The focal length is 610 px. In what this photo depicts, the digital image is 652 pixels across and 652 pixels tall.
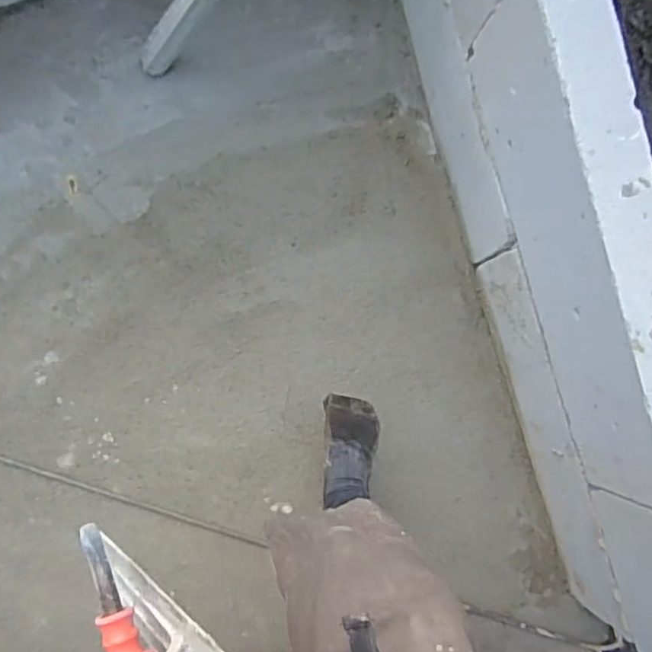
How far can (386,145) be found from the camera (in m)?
1.06

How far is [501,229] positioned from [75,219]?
0.67 metres

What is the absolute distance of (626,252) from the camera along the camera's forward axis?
25.53 inches

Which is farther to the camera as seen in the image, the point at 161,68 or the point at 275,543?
the point at 161,68

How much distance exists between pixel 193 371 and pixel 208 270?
0.557 feet

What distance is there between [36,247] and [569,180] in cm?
80.8

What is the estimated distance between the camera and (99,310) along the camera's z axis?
3.370 feet

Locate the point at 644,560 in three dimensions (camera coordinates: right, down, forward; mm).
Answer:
(405, 298, 741)

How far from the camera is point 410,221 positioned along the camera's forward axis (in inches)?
41.72

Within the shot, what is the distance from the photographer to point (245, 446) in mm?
1023

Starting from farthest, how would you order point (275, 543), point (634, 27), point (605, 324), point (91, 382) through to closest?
point (634, 27) > point (91, 382) > point (275, 543) > point (605, 324)

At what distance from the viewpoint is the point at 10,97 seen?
1046 mm

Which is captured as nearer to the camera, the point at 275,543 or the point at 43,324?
the point at 275,543

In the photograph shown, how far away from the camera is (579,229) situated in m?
0.69

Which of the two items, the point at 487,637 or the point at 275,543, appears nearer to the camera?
the point at 275,543

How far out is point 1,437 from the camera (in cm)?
100.1

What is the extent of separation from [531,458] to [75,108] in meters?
0.95

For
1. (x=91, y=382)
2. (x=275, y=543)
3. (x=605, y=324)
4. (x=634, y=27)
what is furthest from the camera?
(x=634, y=27)

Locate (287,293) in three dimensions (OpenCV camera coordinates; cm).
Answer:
(-6.4, -5.0, 103.9)

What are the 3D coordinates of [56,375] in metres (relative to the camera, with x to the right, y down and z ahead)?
(-0.444, 0.085, 1.013)

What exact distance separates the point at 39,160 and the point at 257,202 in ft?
1.17

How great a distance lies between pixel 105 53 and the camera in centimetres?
105.3

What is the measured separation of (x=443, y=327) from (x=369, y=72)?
17.17 inches
